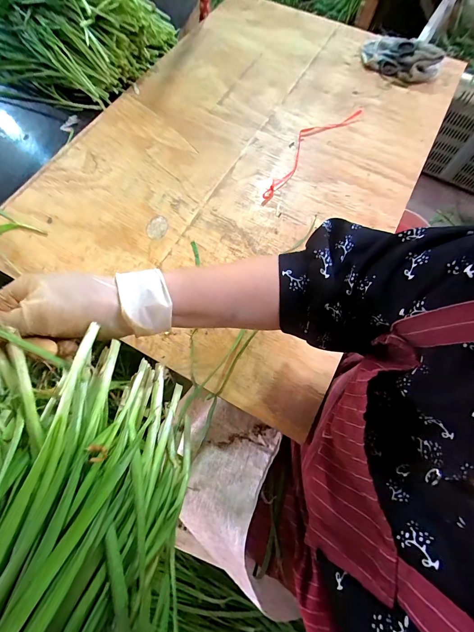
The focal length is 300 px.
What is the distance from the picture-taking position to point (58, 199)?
0.519 meters

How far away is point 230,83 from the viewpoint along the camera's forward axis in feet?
2.081

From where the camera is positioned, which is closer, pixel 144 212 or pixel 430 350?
pixel 430 350

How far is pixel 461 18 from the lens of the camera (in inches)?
57.12

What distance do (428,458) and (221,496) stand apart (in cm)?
25.2

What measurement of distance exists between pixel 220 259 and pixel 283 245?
108mm

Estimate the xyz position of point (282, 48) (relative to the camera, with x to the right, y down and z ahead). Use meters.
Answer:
(0.112, -0.654, 0.727)

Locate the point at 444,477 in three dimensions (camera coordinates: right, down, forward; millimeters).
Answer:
(133, 103, 190)

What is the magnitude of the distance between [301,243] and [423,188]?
1.157 meters

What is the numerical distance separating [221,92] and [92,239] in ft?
1.381

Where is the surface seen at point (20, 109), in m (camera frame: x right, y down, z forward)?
(-0.450, -0.428, 0.619)

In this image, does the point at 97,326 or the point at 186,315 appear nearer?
the point at 97,326

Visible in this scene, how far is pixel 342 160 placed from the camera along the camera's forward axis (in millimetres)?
578

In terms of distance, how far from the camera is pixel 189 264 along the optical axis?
0.476 meters

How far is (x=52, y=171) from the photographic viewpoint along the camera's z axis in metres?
0.540

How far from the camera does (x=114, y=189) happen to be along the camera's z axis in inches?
20.74

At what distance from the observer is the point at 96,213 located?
510 mm

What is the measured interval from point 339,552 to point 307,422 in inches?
6.66

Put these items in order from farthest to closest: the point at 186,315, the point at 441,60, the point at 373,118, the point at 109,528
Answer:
the point at 441,60, the point at 373,118, the point at 186,315, the point at 109,528

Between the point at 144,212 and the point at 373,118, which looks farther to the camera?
the point at 373,118

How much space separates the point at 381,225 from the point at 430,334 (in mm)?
378

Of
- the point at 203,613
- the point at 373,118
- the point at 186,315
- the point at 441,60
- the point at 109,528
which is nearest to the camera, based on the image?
the point at 109,528

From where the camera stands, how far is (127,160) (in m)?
0.554
